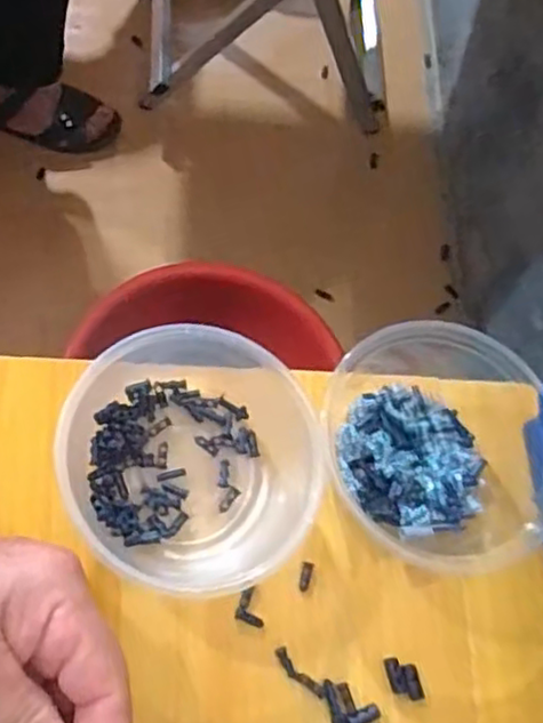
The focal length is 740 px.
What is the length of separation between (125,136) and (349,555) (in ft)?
2.666

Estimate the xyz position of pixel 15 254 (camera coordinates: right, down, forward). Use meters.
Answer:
(-0.380, -0.160, 1.028)

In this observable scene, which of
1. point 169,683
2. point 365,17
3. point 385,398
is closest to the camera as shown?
point 169,683

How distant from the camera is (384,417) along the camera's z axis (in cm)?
48.7

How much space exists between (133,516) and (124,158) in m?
0.780

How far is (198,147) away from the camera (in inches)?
44.21

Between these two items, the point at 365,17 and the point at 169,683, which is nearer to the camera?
the point at 169,683

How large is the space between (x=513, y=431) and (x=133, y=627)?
268mm

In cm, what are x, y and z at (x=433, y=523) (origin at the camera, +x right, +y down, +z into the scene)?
(8.8, 9.3, 47.0)

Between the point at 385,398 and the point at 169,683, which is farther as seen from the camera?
the point at 385,398

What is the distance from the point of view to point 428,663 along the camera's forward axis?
458 millimetres

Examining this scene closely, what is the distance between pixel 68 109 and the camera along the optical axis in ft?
3.412

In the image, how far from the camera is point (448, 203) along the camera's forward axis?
46.09 inches

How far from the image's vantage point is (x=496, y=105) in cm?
111.6

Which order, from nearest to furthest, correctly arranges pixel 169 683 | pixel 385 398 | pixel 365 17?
pixel 169 683 → pixel 385 398 → pixel 365 17

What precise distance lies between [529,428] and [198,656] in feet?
0.794

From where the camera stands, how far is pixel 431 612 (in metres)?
0.467

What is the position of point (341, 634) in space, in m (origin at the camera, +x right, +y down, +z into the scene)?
(0.034, 0.155, 0.453)

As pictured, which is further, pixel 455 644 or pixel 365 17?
pixel 365 17

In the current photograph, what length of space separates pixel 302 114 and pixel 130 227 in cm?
33.4

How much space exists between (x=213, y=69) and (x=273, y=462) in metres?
0.852

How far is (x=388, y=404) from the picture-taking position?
19.34 inches

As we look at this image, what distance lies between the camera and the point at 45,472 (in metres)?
0.444
